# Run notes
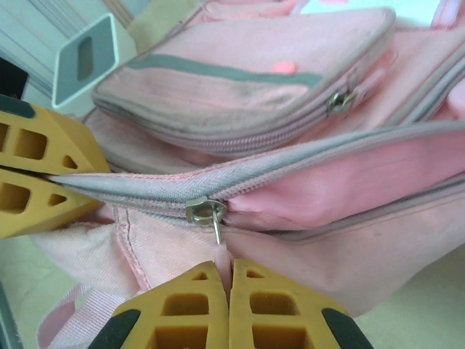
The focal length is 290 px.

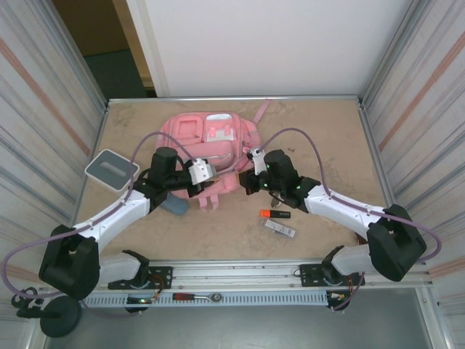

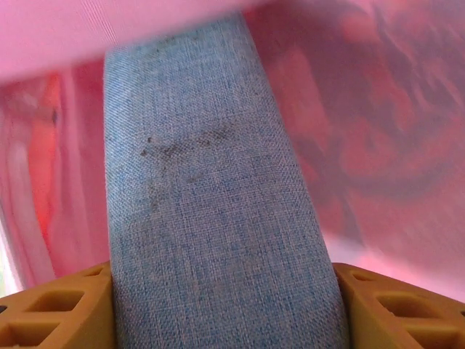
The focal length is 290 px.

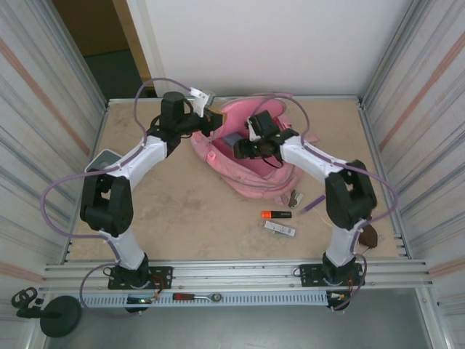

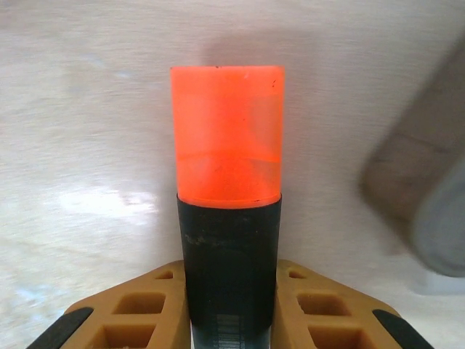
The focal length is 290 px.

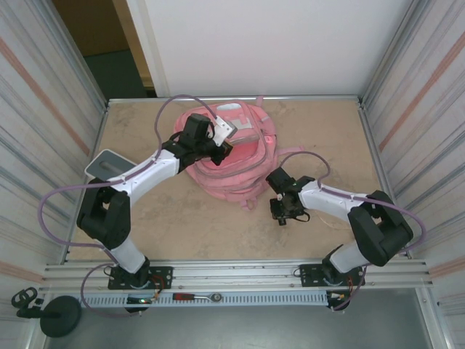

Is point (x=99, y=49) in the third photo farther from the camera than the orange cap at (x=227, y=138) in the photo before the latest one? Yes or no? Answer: Yes.
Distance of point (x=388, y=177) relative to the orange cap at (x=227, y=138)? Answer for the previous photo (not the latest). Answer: ~4.4 centimeters.
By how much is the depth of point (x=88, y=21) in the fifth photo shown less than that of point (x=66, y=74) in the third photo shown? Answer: 6.9 centimeters.
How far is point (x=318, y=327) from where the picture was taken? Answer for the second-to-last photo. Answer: ~5.9 centimeters.
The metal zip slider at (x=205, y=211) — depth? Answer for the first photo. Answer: ~8.7 centimeters.
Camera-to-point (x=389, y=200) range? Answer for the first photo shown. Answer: ~10.1 centimeters.
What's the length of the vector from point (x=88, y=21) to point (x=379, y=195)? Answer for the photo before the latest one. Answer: ~9.0 centimeters.
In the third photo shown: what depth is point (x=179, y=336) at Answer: ~7.2 centimeters.
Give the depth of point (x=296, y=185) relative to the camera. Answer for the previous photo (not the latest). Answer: ~8.5 centimeters.
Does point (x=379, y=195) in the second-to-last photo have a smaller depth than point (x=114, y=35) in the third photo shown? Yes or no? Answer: Yes.
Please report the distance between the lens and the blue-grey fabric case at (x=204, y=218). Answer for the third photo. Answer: ~8.4 centimeters.
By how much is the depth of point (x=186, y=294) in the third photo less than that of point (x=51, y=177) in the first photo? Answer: 3.4 centimeters.
